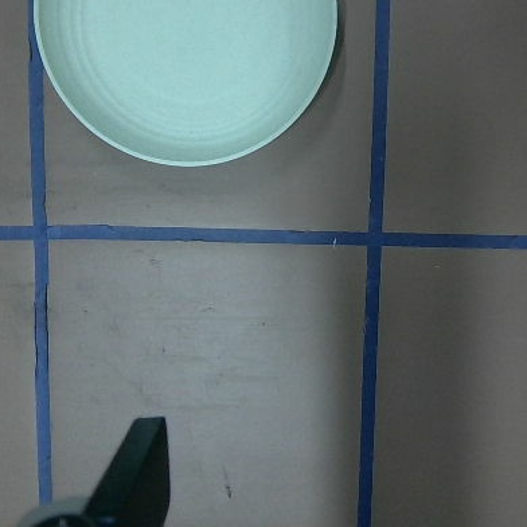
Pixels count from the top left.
How far sideways, vertically and forward or back is the plate located at (187, 10) from the tool tip?
A) 0.095 meters right, 0.164 meters down, 0.290 meters forward
B) 0.095 meters right, 0.164 meters up, 0.290 meters forward
C) 0.095 meters left, 0.164 meters down, 0.290 meters forward
D) 0.095 meters left, 0.164 meters up, 0.290 meters forward
D
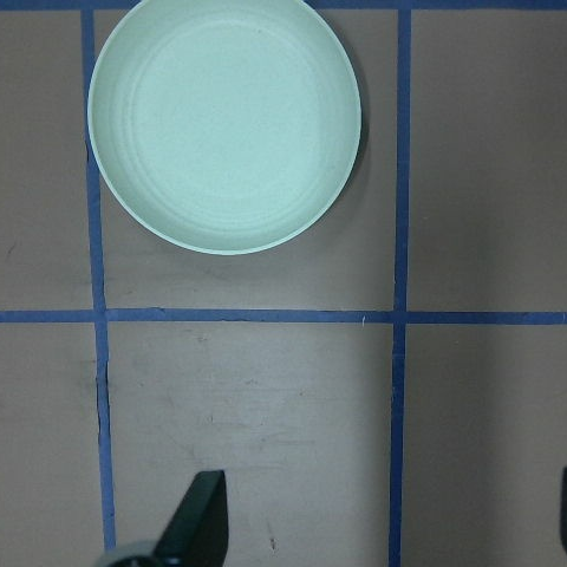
How far sideways, vertically and forward or back is the green plate located at (225, 103) from the tool tip?
A) 0.107 meters left, 0.169 meters up, 0.278 meters forward
B) 0.107 meters left, 0.169 meters down, 0.278 meters forward
C) 0.107 meters right, 0.169 meters down, 0.278 meters forward
D) 0.107 meters right, 0.169 meters up, 0.278 meters forward
A
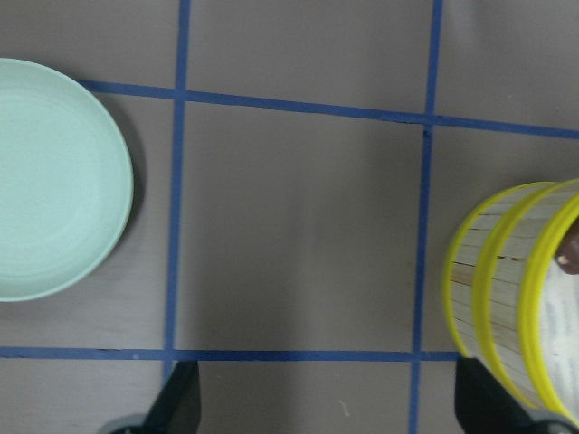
How far sideways, vertically and forward or back is the green plate located at (65, 158) from the tool tip?
A) 0.215 meters left, 0.088 meters down, 0.223 meters forward
B) 0.215 meters right, 0.088 meters down, 0.223 meters forward
C) 0.215 meters left, 0.088 meters up, 0.223 meters forward
D) 0.215 meters right, 0.088 meters up, 0.223 meters forward
C
